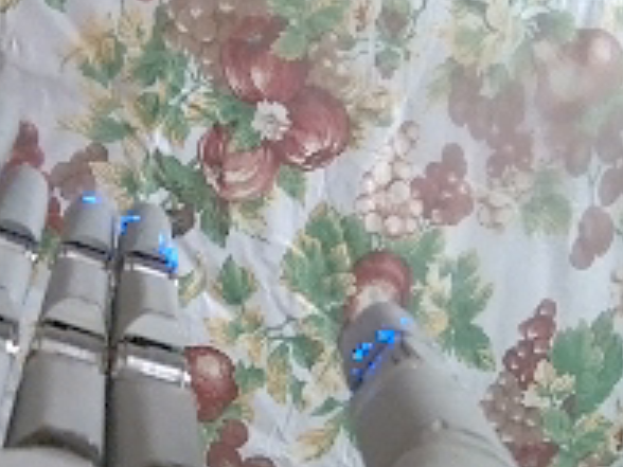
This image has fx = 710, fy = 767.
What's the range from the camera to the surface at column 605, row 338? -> About 71 cm from the camera.
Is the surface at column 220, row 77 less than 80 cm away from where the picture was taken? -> Yes
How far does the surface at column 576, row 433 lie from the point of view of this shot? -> I'd estimate 70 cm.
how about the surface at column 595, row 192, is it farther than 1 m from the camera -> No
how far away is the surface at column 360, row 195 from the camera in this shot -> It's about 62 cm away.
